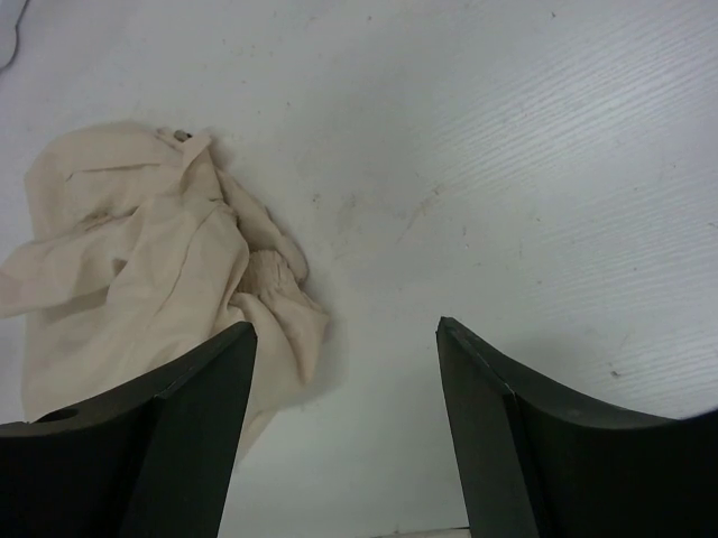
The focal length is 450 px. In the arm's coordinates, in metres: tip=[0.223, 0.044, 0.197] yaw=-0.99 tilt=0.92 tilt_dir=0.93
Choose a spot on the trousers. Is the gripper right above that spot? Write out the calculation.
Trousers: pixel (206, 269)
Spot straight below the gripper: (458, 291)
Error right in the image ≈ -0.164 m
Error up in the image ≈ 0.018 m
Image right, in the arm's axes = (cos(yaw), sin(yaw)) = (cos(-0.99), sin(-0.99)) = (0.549, -0.836)
Image up, in the arm's axes = (-sin(yaw), cos(yaw)) = (0.836, 0.549)
Move = error right × image right + error up × image up = -0.164 × (0.549, -0.836) + 0.018 × (0.836, 0.549) = (-0.075, 0.147) m
Target = tip + move = (0.223, 0.044) + (-0.075, 0.147) = (0.148, 0.191) m
Length of the move = √((-0.075)² + 0.147²) = 0.165 m
Lined up (within 0.02 m)? 0.165 ≥ 0.02, so no
